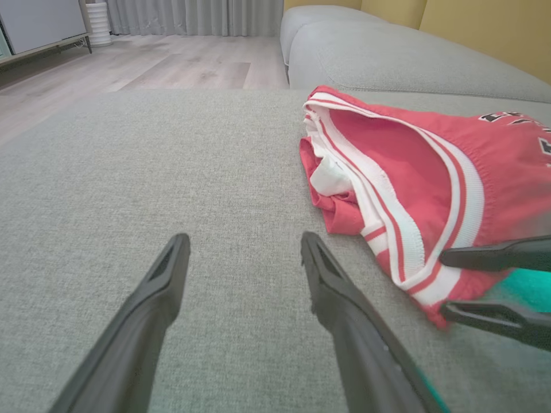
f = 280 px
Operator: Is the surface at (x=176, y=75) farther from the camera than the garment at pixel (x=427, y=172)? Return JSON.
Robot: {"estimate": true}
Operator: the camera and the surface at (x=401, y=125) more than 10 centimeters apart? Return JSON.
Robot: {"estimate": true}
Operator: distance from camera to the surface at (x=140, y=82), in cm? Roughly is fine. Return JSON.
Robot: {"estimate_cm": 166}
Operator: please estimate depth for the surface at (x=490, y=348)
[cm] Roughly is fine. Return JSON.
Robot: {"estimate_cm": 14}
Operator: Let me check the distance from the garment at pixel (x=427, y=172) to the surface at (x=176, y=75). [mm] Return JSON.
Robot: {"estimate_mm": 1985}
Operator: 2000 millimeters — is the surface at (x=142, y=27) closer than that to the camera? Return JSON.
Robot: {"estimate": false}
